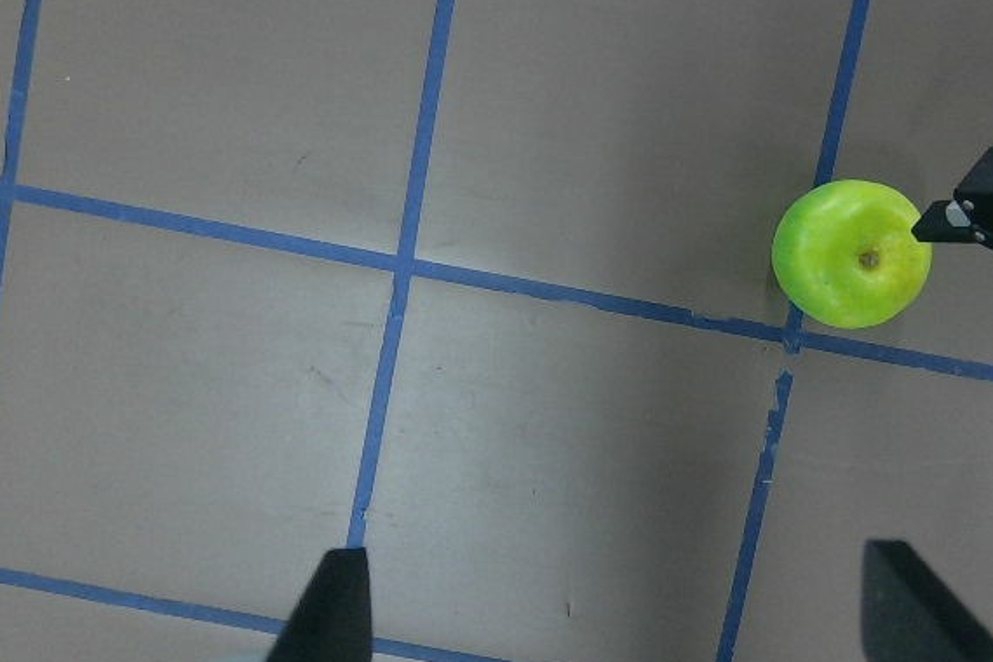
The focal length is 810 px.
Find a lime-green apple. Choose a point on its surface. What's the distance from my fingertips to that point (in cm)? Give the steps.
Where the fingertips would meet: pixel (610, 561), depth ≈ 16.0 cm
Lime-green apple: pixel (851, 263), depth ≈ 42.1 cm
Ahead = object depth − fingertip depth = 42.1 − 16.0 = 26.1 cm
Right of the fingertips ≈ 14.5 cm
Down from the fingertips ≈ -6.1 cm
Distance = √(ahead² + right² + down²) = √(26.1² + 14.5² + (-6.1)²) = 30.5 cm
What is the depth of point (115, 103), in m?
0.48
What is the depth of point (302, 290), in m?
0.49
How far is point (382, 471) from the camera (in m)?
0.50
